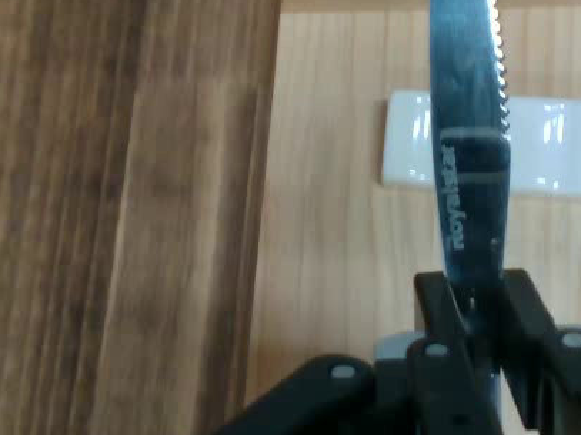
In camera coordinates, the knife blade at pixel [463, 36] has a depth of 171 mm.
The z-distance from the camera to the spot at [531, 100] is 382 mm.
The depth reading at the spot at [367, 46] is 430 mm.
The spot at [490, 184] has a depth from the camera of 179 mm.
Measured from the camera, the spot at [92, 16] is 343 mm away.
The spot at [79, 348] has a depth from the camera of 309 mm.
